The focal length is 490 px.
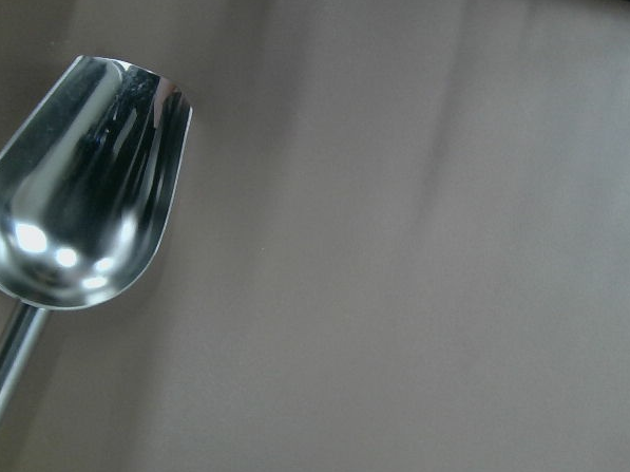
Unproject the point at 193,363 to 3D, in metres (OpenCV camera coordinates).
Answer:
(-0.079, 0.083, 0.318)

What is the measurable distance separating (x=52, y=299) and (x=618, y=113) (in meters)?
0.375

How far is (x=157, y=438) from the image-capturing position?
0.319 m

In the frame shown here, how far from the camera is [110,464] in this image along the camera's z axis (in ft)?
1.041

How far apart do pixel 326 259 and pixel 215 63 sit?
142mm

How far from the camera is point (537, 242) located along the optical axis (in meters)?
0.336

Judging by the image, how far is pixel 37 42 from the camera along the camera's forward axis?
28.9cm

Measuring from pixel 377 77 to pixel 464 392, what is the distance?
0.222 meters

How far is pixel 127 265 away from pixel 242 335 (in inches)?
3.47

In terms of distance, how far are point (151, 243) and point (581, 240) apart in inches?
11.22

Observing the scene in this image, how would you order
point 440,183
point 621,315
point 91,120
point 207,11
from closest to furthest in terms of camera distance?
point 91,120 < point 207,11 < point 440,183 < point 621,315

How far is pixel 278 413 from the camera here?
327mm

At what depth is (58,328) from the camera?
0.306 metres

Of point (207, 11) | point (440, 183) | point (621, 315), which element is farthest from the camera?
point (621, 315)

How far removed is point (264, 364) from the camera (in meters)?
0.323

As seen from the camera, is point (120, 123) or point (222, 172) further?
point (222, 172)

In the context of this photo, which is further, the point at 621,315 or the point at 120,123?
the point at 621,315

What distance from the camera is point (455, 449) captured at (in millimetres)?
343

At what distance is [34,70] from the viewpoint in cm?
29.1

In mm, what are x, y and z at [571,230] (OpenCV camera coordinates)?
(178, -4, 337)

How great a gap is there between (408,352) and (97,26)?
286 mm

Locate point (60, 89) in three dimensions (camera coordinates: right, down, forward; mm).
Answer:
(-141, -81, 269)
